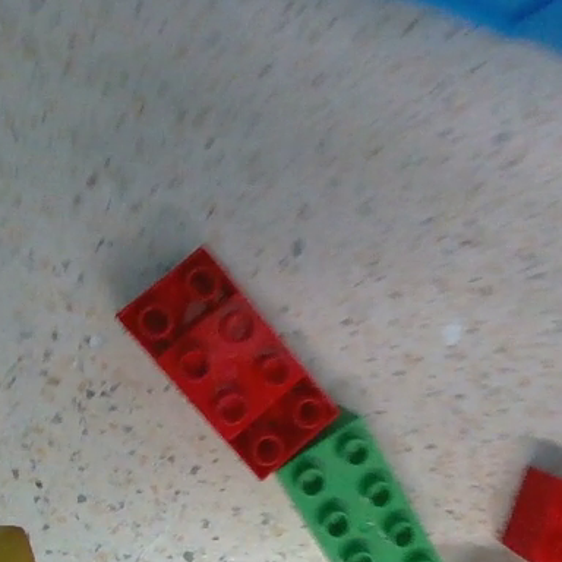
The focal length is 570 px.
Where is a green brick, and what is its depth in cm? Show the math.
Location: (341, 486)
Endpoints: (318, 541), (402, 491)
Size in pixels = √((402 − 318)² + (541 − 491)²) = 98 px
Real size ≈ 3.1 cm
Depth = focal length × real size ÷ size in pixels = 570 × 3.1 ÷ 98 = 18.0 cm
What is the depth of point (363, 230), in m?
0.189
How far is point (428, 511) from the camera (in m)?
0.205
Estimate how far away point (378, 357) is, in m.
0.195
